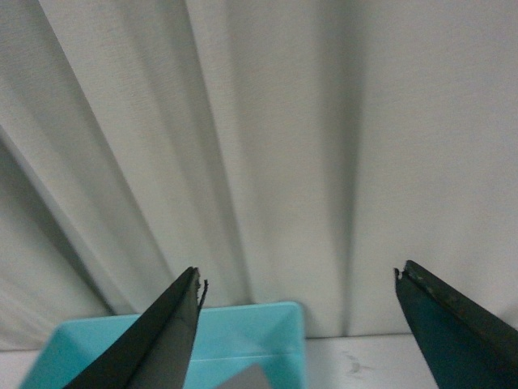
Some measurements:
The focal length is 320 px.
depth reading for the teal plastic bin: 416mm
